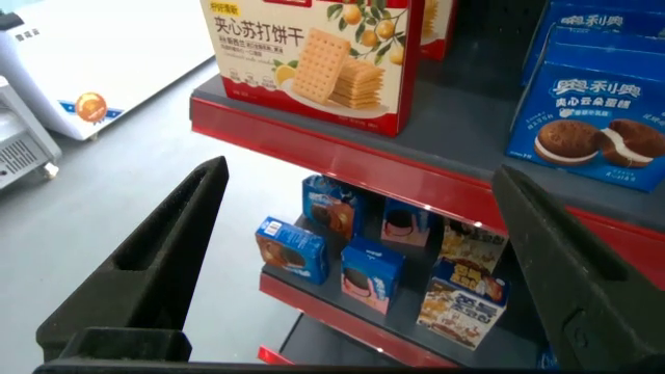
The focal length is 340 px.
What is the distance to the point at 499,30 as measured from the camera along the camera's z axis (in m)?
0.480

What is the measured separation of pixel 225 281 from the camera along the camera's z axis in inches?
46.84

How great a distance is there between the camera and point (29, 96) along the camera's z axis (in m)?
1.555

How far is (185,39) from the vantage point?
2098 mm

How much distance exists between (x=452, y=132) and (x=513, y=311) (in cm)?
46.1

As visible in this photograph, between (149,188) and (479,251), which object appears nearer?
(479,251)

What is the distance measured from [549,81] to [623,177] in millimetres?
104

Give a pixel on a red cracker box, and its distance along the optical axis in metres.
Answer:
(311,57), 0.309 metres

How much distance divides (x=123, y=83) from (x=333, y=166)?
1913mm

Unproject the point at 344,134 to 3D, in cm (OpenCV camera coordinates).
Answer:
(1.2, -5.5, 34.3)

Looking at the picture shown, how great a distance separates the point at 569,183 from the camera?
0.942 ft

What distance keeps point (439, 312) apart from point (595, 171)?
1.146 ft

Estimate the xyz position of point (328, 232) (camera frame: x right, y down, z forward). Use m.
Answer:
(-0.008, 0.093, 0.756)

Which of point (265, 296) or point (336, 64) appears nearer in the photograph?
point (336, 64)

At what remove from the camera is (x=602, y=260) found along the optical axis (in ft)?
0.278

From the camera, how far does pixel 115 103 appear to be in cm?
179.8

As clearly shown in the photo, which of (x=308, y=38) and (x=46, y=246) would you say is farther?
(x=46, y=246)

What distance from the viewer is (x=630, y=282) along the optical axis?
0.077 m
